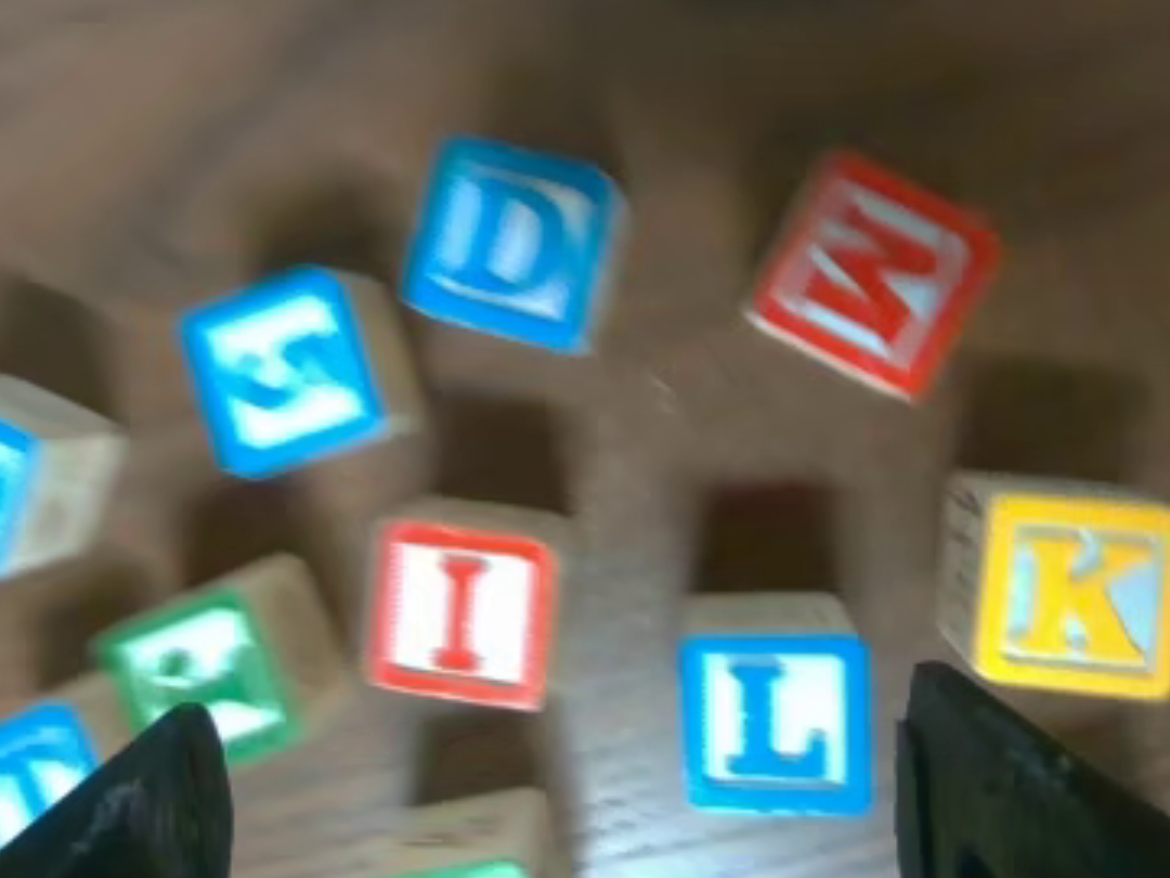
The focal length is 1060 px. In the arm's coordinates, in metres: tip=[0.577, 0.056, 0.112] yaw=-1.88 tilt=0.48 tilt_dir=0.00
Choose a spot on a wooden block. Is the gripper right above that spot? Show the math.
Wooden block: at (1061, 580)
Going straight down, the gripper lands at: (629, 585)
Offset right in the picture ≈ 0.071 m
Offset up in the picture ≈ 0.008 m
Picture right, in the arm's axes = (cos(yaw), sin(yaw)) = (cos(-1.88), sin(-1.88)) = (-0.304, -0.953)
Picture up, in the arm's axes = (-sin(yaw), cos(yaw)) = (0.953, -0.304)
Move = offset right × picture right + offset up × picture up = 0.071 × (-0.304, -0.953) + 0.008 × (0.953, -0.304) = (-0.014, -0.070) m
New position = tip + move = (0.577, 0.056) + (-0.014, -0.070) = (0.563, -0.014) m
Distance to move = √((-0.014)² + (-0.070)²) = 0.071 m
Lined up (within 0.02 m)? 0.071 ≥ 0.02, so no
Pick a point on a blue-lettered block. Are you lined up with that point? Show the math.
Blue-lettered block: at (505, 274)
Going straight down, the gripper lands at: (629, 585)
Offset right in the picture ≈ -0.018 m
Offset up in the picture ≈ 0.057 m
Picture right, in the arm's axes = (cos(yaw), sin(yaw)) = (cos(-1.88), sin(-1.88)) = (-0.304, -0.953)
Picture up, in the arm's axes = (-sin(yaw), cos(yaw)) = (0.953, -0.304)
Move = offset right × picture right + offset up × picture up = -0.018 × (-0.304, -0.953) + 0.057 × (0.953, -0.304) = (0.060, 0.000) m
New position = tip + move = (0.577, 0.056) + (0.060, 0.000) = (0.637, 0.056) m
Distance to move = √(0.060² + 0.000²) = 0.060 m
Lined up (within 0.02 m)? 0.060 ≥ 0.02, so no
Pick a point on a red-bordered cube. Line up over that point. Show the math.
Red-bordered cube: at (882, 265)
Going straight down, the gripper lands at: (629, 585)
Offset right in the picture ≈ 0.043 m
Offset up in the picture ≈ 0.058 m
Picture right, in the arm's axes = (cos(yaw), sin(yaw)) = (cos(-1.88), sin(-1.88)) = (-0.304, -0.953)
Picture up, in the arm's axes = (-sin(yaw), cos(yaw)) = (0.953, -0.304)
Move = offset right × picture right + offset up × picture up = 0.043 × (-0.304, -0.953) + 0.058 × (0.953, -0.304) = (0.042, -0.059) m
New position = tip + move = (0.577, 0.056) + (0.042, -0.059) = (0.619, -0.003) m
Distance to move = √(0.042² + (-0.059)²) = 0.072 m
Already lined up (within 0.02 m)? 0.072 ≥ 0.02, so no
